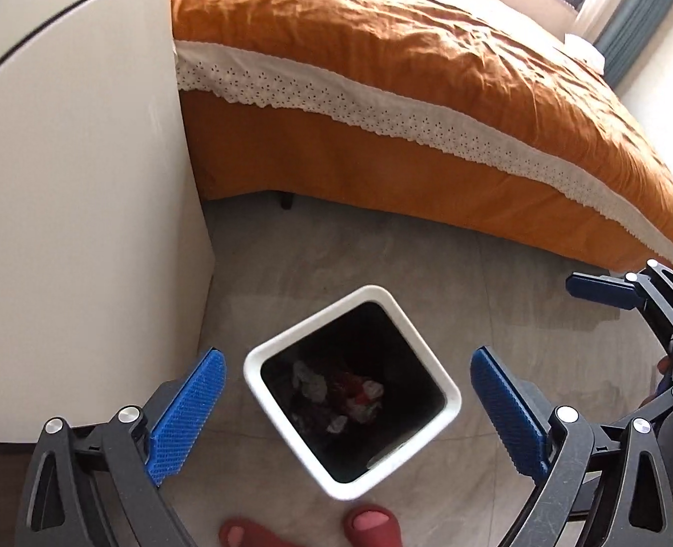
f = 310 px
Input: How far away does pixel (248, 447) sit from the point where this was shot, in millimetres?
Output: about 530 millimetres
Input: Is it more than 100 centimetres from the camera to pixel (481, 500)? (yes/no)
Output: no
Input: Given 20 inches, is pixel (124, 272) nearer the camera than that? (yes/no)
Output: yes
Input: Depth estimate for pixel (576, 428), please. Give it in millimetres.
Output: about 55 millimetres
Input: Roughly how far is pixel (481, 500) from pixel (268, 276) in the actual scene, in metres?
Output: about 0.773 metres
